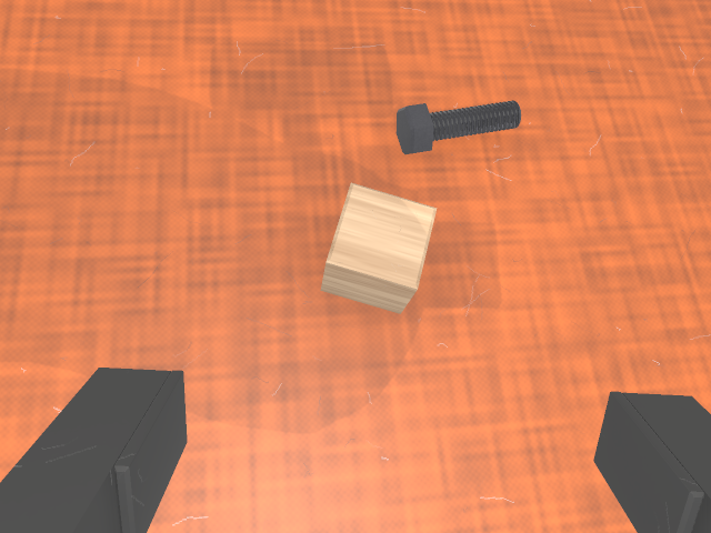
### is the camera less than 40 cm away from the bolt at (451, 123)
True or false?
true

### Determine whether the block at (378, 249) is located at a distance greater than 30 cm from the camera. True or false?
false

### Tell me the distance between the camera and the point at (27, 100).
The depth is 22.2 cm.

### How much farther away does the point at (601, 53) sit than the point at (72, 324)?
The point at (601, 53) is farther by 7.6 cm.

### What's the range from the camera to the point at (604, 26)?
Depth: 27.6 cm.

